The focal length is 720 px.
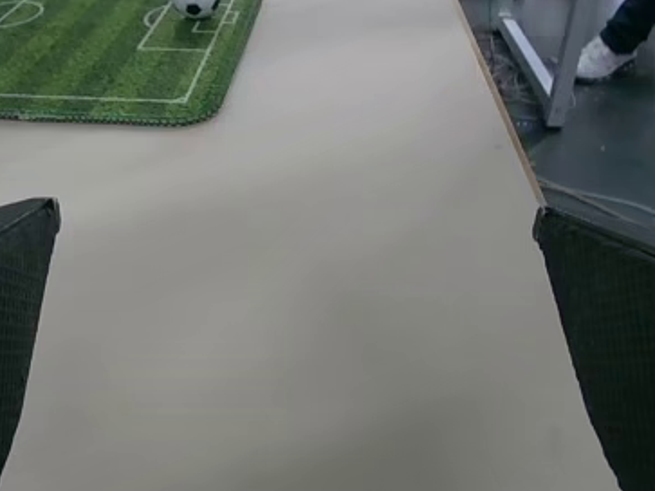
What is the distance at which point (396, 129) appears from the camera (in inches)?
9.07

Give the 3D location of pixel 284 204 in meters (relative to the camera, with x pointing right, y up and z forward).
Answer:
(-0.012, 0.011, 0.193)

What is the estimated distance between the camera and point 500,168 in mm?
213

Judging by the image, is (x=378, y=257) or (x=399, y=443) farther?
(x=378, y=257)

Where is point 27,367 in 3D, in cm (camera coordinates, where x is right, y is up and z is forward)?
(-3.7, -1.5, 8.6)

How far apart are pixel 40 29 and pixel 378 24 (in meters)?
0.147

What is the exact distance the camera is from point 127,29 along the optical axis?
0.292 meters

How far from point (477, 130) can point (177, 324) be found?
0.410ft

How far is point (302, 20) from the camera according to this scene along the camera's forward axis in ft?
1.007

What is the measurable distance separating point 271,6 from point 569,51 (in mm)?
1282

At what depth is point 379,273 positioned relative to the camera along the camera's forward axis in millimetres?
171

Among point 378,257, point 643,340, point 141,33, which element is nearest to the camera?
point 643,340

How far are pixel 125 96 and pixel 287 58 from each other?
0.068 m

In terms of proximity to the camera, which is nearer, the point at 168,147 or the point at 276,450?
the point at 276,450

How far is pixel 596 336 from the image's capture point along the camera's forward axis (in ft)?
0.300

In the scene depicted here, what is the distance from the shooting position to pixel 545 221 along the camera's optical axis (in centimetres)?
10.6

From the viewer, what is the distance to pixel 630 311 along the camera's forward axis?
8.3 centimetres

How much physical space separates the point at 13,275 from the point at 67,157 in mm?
139

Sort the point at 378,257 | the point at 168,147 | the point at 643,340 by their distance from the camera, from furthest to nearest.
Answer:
the point at 168,147, the point at 378,257, the point at 643,340

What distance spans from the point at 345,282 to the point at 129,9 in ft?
0.688

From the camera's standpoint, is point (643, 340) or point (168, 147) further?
point (168, 147)

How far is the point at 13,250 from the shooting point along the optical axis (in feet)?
0.269

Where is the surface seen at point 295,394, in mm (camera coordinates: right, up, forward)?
(-7, -28, 140)
